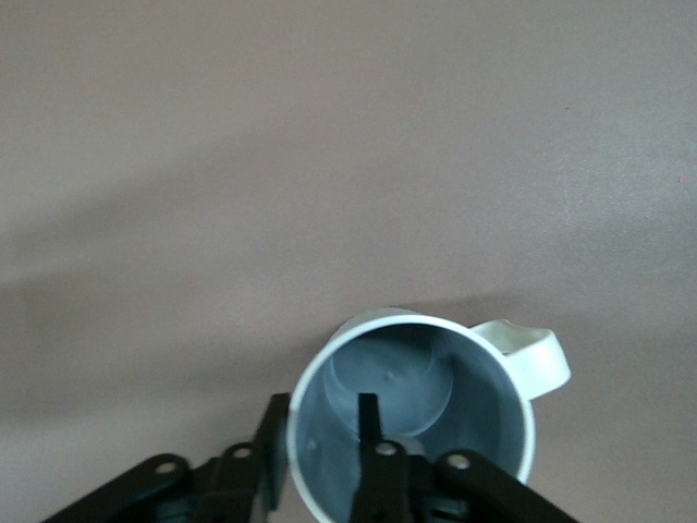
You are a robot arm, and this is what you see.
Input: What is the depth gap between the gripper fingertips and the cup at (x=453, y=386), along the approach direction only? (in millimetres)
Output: 51 mm.
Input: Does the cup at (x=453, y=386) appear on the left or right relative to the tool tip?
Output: Right.
